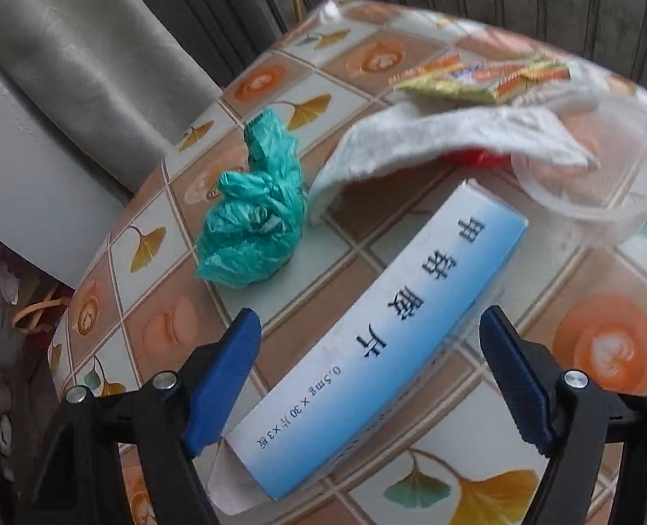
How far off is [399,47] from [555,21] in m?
0.746

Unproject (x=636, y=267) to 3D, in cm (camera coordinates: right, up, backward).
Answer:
(16.9, -0.9, -12.8)

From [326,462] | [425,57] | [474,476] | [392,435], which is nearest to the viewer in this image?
[326,462]

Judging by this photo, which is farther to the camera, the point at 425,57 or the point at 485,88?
the point at 425,57

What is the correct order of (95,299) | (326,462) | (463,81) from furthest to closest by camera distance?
(95,299), (463,81), (326,462)

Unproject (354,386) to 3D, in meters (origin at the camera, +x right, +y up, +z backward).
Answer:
(0.009, -0.038, -0.100)

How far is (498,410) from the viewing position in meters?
0.136

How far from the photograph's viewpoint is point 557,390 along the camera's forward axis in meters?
0.063

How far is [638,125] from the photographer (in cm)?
14.8

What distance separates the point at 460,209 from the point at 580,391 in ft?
0.240

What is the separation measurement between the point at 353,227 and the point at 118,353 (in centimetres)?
22.5

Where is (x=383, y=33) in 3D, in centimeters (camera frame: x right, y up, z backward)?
(5.9, 24.9, -30.7)

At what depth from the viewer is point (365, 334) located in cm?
10.6

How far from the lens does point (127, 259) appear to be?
29.2 centimetres

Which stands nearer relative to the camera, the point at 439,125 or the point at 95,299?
the point at 439,125

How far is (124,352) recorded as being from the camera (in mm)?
244

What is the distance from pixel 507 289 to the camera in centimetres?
15.9

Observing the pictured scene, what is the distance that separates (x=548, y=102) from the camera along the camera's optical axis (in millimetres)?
136

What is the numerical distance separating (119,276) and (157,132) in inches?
17.64

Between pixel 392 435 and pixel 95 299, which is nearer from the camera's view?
pixel 392 435

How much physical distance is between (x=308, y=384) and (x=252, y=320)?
28 millimetres

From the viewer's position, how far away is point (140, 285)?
269 mm

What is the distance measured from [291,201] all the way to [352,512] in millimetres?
178
